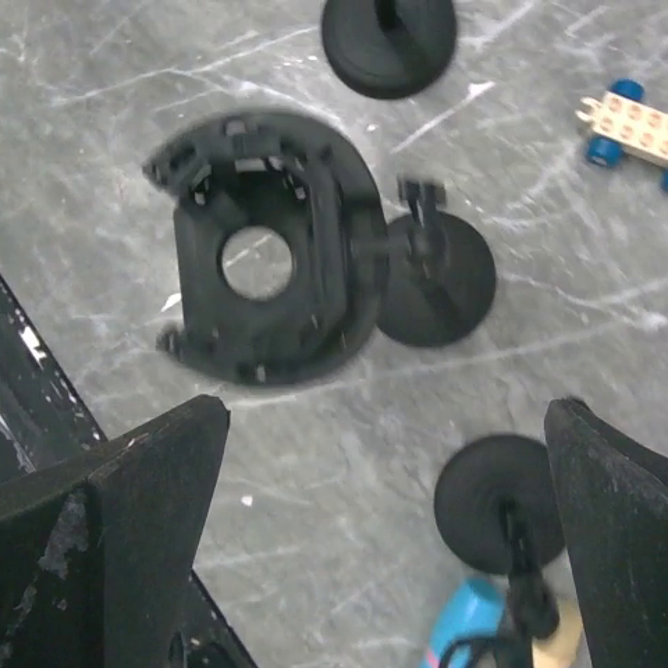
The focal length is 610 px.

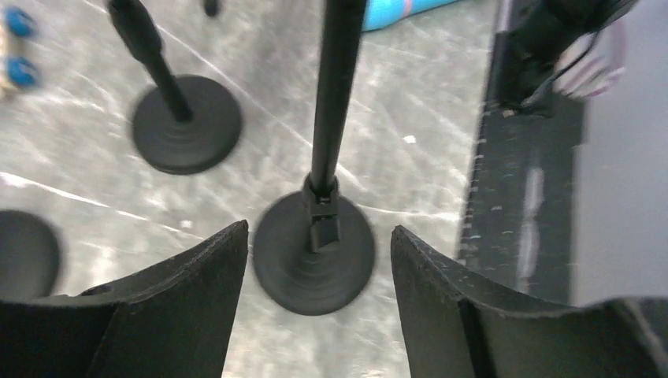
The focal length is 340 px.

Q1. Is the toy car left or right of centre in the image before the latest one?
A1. Right.

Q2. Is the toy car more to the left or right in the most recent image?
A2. Left.

